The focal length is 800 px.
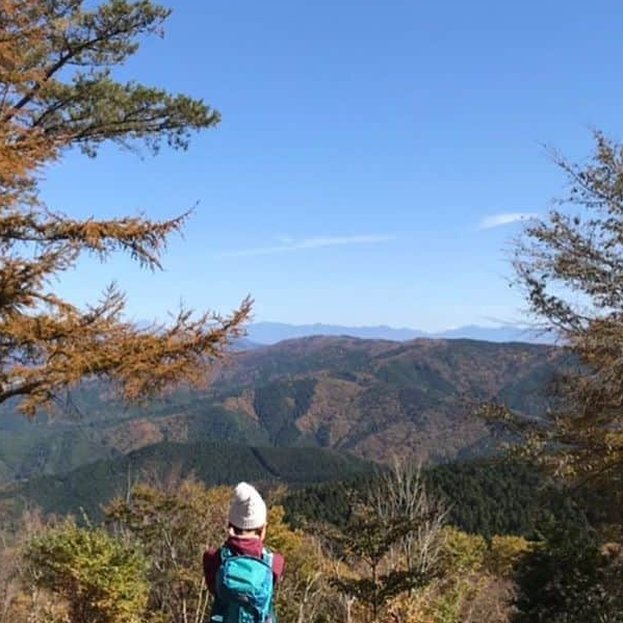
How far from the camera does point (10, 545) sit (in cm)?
3433

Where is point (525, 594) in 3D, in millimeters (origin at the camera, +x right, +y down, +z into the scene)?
(5328, 7095, 20475)

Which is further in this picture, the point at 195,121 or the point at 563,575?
the point at 563,575

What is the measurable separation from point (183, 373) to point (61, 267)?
1.70 metres

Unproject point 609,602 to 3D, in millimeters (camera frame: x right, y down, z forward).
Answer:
(6229, 6121, 17293)

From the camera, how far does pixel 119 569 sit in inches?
754

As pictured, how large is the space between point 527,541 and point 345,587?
3174 centimetres

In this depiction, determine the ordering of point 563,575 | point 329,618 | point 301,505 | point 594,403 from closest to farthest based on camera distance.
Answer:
point 594,403 → point 329,618 → point 563,575 → point 301,505

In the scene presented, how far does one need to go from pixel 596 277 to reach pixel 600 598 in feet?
30.5

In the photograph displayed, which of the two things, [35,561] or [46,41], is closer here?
[46,41]

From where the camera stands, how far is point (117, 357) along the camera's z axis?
26.4ft

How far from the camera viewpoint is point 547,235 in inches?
463

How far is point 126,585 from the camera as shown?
19121 millimetres

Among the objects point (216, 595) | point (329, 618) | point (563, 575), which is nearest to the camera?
point (216, 595)

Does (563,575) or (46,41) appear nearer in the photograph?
(46,41)

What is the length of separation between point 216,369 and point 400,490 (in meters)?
8.15

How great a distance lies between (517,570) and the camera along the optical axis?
21.2 metres

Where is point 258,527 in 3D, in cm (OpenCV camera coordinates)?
(-25, 98, 362)

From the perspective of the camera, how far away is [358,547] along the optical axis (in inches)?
326

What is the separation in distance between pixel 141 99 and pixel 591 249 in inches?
293

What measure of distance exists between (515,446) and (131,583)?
11.2 metres

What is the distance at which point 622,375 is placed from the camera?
36.7 ft

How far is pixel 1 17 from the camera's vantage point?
11.1 m
